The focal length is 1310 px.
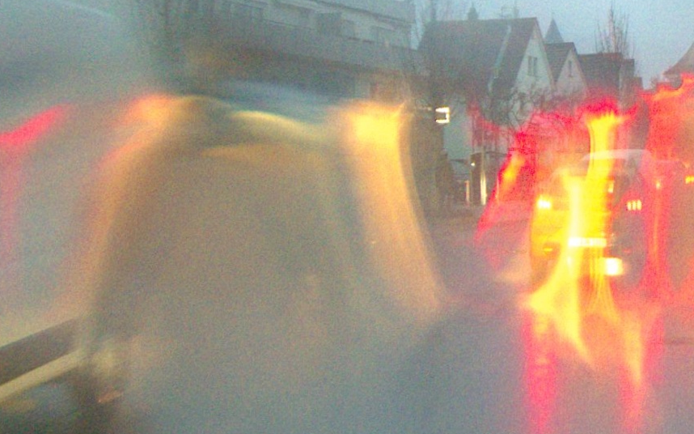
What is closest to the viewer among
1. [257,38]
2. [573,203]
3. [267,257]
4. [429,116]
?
[573,203]

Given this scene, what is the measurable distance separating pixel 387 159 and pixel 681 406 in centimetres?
3143

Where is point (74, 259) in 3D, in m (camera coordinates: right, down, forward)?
(-1.52, 0.22, 7.58)

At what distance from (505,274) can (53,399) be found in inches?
410

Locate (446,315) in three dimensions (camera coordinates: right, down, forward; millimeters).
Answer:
(1016, 954, 13337)

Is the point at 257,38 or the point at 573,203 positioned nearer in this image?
the point at 573,203

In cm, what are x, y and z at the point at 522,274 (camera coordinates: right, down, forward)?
(235, 74, 1738)

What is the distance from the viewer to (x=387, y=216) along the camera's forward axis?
39381 millimetres

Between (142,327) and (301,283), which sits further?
(301,283)

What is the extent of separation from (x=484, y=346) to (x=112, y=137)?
3894 millimetres

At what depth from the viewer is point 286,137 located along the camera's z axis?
3739 cm

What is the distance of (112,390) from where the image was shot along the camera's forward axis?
8622mm

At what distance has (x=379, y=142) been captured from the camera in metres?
38.5

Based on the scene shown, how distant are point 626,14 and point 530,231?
30.3 meters

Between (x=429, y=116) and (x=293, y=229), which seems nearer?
(x=293, y=229)

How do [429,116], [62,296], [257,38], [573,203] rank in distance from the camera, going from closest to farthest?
1. [62,296]
2. [573,203]
3. [429,116]
4. [257,38]

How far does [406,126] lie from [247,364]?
30.4 m

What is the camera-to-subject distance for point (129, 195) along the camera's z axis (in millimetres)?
8489

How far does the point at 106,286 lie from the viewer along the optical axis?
819 centimetres

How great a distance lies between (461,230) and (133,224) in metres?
24.7

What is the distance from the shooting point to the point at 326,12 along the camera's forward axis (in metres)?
65.9

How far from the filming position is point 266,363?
998 cm

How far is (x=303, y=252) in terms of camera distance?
23.5 meters
